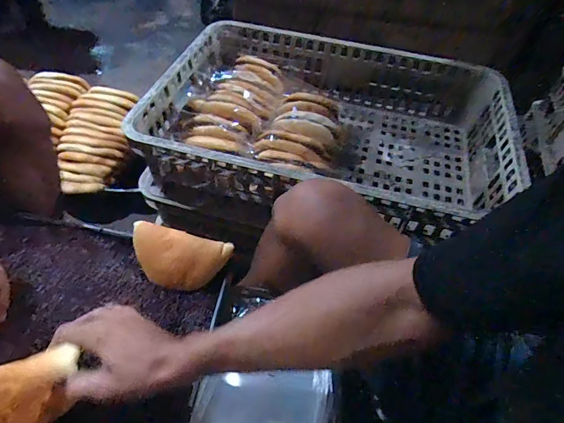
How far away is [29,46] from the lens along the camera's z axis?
1.554 m

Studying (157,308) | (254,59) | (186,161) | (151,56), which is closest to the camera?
(157,308)

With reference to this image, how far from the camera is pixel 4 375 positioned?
0.333 m

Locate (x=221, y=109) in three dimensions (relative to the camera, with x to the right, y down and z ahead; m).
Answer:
(-0.113, -0.192, 0.680)

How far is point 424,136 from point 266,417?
0.661 metres

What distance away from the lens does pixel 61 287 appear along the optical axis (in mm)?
471

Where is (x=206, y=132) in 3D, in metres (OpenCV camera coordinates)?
(-0.135, -0.141, 0.646)

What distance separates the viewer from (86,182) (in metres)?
0.890

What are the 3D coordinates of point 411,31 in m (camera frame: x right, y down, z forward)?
(0.296, -0.411, 0.827)

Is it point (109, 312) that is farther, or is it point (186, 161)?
point (186, 161)

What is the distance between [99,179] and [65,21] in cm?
120.1

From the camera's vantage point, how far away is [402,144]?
78.2 centimetres

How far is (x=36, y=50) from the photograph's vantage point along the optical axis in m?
1.547

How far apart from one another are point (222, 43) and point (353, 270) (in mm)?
661

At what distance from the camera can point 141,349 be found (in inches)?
13.44

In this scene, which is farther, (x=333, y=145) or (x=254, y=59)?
(x=254, y=59)

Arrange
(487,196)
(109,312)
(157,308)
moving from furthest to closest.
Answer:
(487,196)
(157,308)
(109,312)

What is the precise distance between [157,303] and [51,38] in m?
1.561

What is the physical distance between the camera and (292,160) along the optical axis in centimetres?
61.7

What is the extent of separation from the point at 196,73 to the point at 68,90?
1.832 ft

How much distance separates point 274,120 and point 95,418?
534mm

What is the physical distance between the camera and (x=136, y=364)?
0.335 meters

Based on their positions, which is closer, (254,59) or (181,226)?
(181,226)
